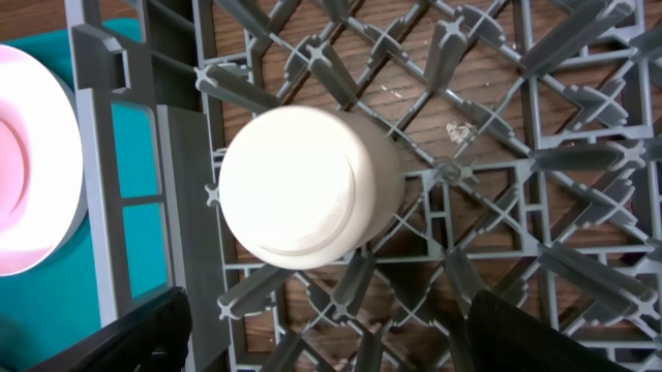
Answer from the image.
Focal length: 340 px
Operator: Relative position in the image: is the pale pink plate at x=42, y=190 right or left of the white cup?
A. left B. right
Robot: A
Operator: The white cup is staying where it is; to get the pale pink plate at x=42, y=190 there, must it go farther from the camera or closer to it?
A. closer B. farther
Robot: A
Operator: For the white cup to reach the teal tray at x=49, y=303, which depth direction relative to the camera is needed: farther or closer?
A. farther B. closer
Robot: A
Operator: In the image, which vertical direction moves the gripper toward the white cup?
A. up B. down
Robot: A
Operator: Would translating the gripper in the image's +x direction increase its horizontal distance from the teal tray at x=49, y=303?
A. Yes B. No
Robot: A
